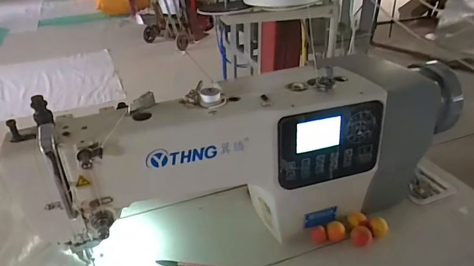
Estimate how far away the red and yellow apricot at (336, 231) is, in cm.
54.7
